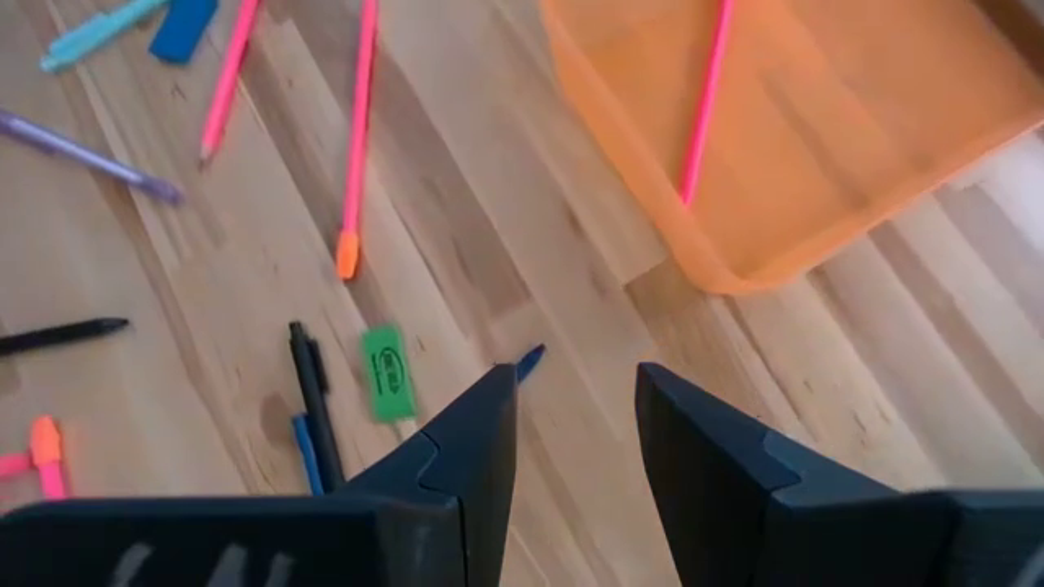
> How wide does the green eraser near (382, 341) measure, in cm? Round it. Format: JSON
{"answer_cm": 2}
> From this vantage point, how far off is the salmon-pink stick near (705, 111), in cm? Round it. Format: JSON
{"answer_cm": 30}
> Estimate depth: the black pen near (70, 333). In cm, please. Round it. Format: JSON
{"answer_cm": 29}
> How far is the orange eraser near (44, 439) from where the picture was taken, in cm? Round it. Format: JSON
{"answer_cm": 28}
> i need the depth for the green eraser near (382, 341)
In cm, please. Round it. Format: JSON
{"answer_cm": 29}
